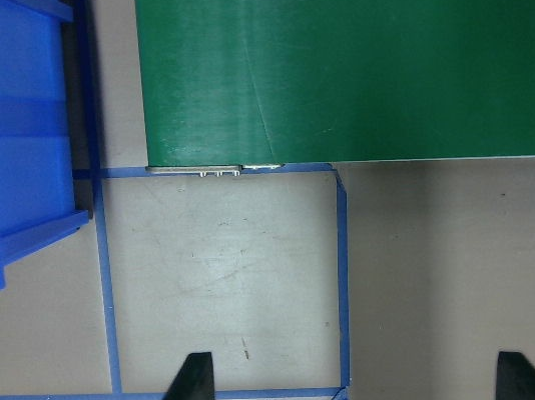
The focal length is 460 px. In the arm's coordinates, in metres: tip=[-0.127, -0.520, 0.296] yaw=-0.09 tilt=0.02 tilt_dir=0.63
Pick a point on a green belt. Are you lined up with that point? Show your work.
Green belt: pixel (299, 67)
Going straight down, the gripper lands at: (334, 221)
Error right in the image ≈ -0.029 m
Error up in the image ≈ 0.139 m
Image right, in the arm's axes = (cos(yaw), sin(yaw)) = (cos(-0.09), sin(-0.09)) = (0.996, -0.090)
Image up, in the arm's axes = (-sin(yaw), cos(yaw)) = (0.090, 0.996)
Move = error right · image right + error up · image up = -0.029 · (0.996, -0.090) + 0.139 · (0.090, 0.996) = (-0.016, 0.141) m
Target = tip + move = (-0.127, -0.520) + (-0.016, 0.141) = (-0.143, -0.379) m
Distance to move = √((-0.016)² + 0.141²) = 0.142 m
Lined up (within 0.02 m)? 0.142 ≥ 0.02, so no
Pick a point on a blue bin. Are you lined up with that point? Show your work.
Blue bin: pixel (38, 215)
Going straight down, the gripper lands at: (334, 221)
Error right in the image ≈ -0.253 m
Error up in the image ≈ 0.020 m
Image right, in the arm's axes = (cos(yaw), sin(yaw)) = (cos(-0.09), sin(-0.09)) = (0.996, -0.090)
Image up, in the arm's axes = (-sin(yaw), cos(yaw)) = (0.090, 0.996)
Move = error right · image right + error up · image up = -0.253 · (0.996, -0.090) + 0.020 · (0.090, 0.996) = (-0.250, 0.043) m
Target = tip + move = (-0.127, -0.520) + (-0.250, 0.043) = (-0.377, -0.477) m
Distance to move = √((-0.250)² + 0.043²) = 0.254 m
Lined up (within 0.02 m)? 0.254 ≥ 0.02, so no
